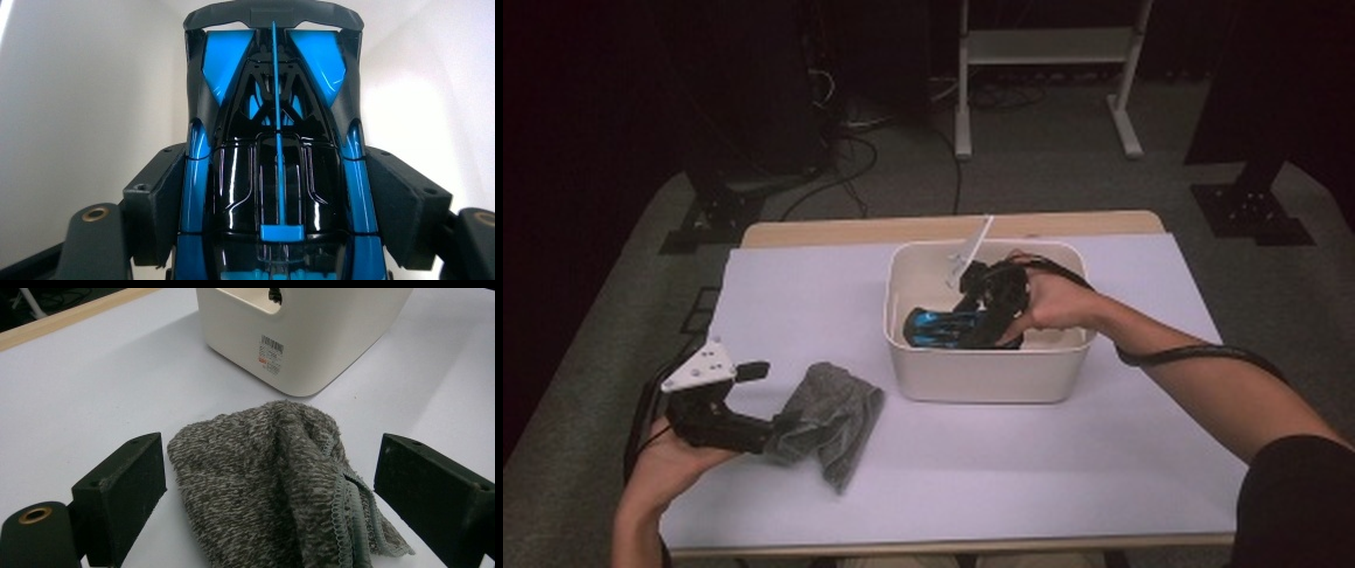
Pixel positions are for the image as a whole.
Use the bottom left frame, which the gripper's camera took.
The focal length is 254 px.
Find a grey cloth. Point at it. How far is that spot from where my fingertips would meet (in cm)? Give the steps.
Where the fingertips would meet: at (269, 444), depth ≈ 11.4 cm
Grey cloth: at (275, 481), depth ≈ 17.1 cm
Ahead = object depth - fingertip depth = 17.1 - 11.4 = 5.7 cm
Right of the fingertips ≈ 0.9 cm
Down from the fingertips ≈ 2.8 cm
Straight-line distance = √(ahead² + right² + down²) = √(5.7² + 0.9² + 2.8²) = 6.4 cm
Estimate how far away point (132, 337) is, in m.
0.334
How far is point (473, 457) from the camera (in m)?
0.235
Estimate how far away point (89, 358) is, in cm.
30.6
